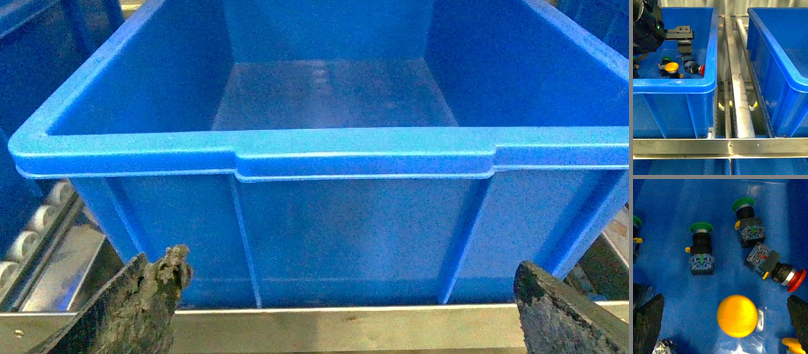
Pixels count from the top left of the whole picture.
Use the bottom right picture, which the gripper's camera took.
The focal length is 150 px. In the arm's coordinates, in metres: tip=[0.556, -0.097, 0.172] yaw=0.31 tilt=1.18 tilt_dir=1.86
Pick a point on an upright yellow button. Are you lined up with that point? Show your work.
Upright yellow button: at (737, 315)
Where the gripper would land if lowered straight down: (710, 337)
Gap right in the image ≈ 0.019 m
Gap up in the image ≈ 0.004 m
Image right, in the arm's axes = (cos(yaw), sin(yaw)) = (cos(0.31), sin(0.31)) = (0.952, 0.305)
Image up, in the arm's axes = (-sin(yaw), cos(yaw)) = (-0.305, 0.952)
Move = gap right × image right + gap up × image up = 0.019 × (0.952, 0.305) + 0.004 × (-0.305, 0.952) = (0.017, 0.010) m
Target = tip + move = (0.556, -0.097) + (0.017, 0.010) = (0.573, -0.087) m
Distance to move = √(0.017² + 0.010²) = 0.01972 m
Lined up (within 0.02 m)? 0.01972 < 0.02, so yes
